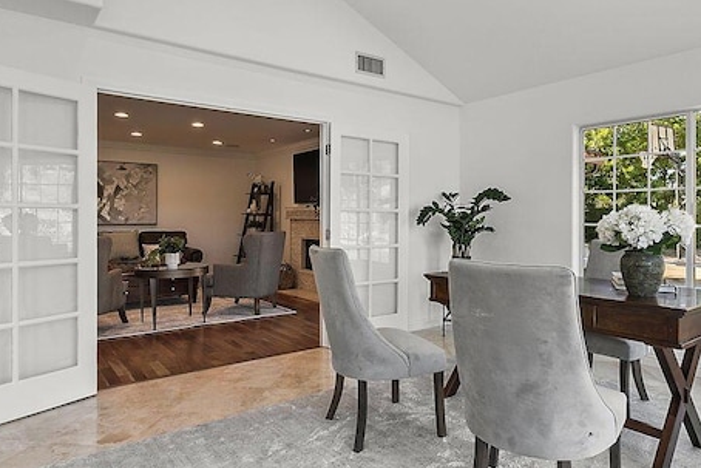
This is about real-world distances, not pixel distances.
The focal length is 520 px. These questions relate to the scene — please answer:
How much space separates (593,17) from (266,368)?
141 inches

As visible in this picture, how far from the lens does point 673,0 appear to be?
3361 mm

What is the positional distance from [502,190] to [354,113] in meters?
1.68

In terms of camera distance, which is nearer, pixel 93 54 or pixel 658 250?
pixel 658 250

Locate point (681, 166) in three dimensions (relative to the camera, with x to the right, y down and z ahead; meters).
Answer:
(2.55, -0.52, 3.88)

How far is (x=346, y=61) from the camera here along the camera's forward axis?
4.60 metres

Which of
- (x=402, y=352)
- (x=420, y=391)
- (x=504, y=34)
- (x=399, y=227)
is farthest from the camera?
(x=399, y=227)

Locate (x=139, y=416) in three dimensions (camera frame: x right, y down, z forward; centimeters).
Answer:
(-123, 107, 304)

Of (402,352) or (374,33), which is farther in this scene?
(374,33)

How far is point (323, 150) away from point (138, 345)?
2463 mm

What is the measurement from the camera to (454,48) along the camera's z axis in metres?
4.68

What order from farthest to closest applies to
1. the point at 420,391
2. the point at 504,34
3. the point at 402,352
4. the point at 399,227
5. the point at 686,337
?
the point at 399,227, the point at 504,34, the point at 420,391, the point at 402,352, the point at 686,337

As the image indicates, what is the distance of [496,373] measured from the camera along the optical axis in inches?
68.9

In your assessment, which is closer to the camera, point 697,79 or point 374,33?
point 697,79

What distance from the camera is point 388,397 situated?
3.28 m

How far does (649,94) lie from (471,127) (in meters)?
1.82

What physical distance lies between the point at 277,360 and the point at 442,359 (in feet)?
6.42

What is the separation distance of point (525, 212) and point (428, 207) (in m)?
0.94

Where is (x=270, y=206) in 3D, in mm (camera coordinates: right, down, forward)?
(-1472, -508, 9734)

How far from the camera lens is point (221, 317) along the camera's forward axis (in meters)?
6.11

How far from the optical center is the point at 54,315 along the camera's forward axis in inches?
126

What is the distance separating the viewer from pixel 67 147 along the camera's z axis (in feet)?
10.8

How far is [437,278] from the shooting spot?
3.24m
